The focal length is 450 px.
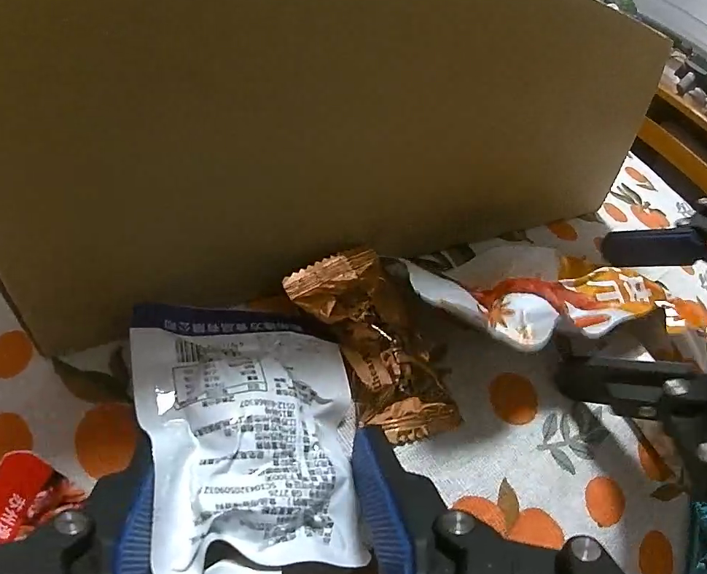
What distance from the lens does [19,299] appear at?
103 millimetres

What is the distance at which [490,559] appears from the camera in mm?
66

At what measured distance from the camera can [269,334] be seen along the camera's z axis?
138mm

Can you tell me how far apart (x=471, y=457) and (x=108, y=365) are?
12.2 cm

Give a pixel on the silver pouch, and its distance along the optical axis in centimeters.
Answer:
(251, 450), 10.2 centimeters

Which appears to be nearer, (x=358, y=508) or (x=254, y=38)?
(x=254, y=38)

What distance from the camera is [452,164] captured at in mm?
154

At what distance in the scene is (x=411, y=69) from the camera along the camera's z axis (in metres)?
0.114

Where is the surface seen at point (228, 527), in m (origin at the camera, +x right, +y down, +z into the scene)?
(-0.027, 0.055, 0.089)

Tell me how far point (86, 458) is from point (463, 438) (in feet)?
0.383

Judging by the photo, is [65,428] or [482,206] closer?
[65,428]

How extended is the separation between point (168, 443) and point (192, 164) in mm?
70

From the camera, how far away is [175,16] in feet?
0.245

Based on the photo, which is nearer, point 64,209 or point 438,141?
point 64,209

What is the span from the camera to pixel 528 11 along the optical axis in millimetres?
115

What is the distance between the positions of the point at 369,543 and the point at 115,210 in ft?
0.359

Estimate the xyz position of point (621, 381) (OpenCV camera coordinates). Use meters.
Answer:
(0.093, 0.029, 0.131)

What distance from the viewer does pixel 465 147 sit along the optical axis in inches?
5.90
